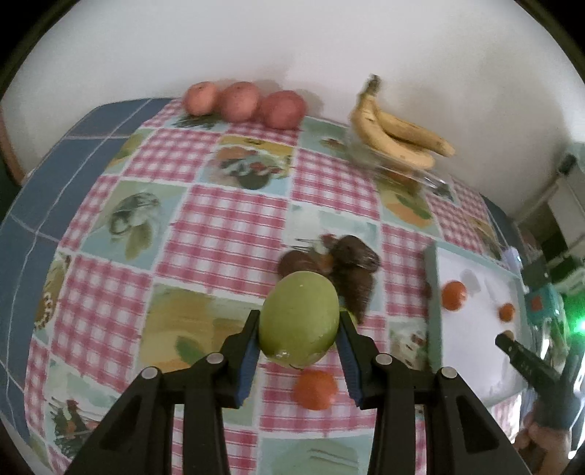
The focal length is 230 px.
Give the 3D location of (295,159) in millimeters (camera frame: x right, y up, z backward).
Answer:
(-1, 142, -306)

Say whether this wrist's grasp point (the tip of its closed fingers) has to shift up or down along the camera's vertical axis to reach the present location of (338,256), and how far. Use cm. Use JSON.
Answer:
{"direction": "up", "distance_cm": 3.5}

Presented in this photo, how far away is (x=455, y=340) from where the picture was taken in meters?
0.23

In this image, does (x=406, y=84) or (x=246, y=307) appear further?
(x=406, y=84)

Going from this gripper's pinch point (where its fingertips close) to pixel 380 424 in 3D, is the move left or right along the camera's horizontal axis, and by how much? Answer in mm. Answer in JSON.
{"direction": "right", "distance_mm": 24}

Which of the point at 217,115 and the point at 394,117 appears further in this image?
the point at 217,115

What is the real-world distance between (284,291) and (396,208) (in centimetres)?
27.1

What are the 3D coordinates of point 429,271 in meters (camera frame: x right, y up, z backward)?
(0.169, -0.019, -0.249)

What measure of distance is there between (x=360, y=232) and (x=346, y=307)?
102 mm

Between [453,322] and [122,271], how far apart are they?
401mm

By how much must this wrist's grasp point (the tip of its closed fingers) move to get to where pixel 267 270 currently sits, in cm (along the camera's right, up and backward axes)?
(-2.9, 2.1, -9.1)

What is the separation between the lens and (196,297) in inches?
7.55

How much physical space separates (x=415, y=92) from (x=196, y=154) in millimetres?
420

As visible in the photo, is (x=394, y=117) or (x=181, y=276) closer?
(x=181, y=276)

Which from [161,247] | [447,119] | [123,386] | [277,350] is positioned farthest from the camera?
[447,119]

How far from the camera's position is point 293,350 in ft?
0.29

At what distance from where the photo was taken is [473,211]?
0.40m

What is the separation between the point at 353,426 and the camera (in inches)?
6.49

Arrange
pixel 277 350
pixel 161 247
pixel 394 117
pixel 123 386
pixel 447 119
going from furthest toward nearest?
pixel 447 119 → pixel 394 117 → pixel 161 247 → pixel 123 386 → pixel 277 350

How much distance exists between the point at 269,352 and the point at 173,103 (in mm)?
503

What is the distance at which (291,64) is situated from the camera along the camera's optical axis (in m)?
0.31

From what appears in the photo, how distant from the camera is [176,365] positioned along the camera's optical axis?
159mm

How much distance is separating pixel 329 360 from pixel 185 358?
131mm

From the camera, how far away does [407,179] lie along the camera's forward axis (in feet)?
1.09

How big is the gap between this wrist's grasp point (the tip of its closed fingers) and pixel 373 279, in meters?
0.11

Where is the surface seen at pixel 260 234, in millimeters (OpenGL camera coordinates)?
(-39, 24, -238)

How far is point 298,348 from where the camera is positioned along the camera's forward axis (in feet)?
0.29
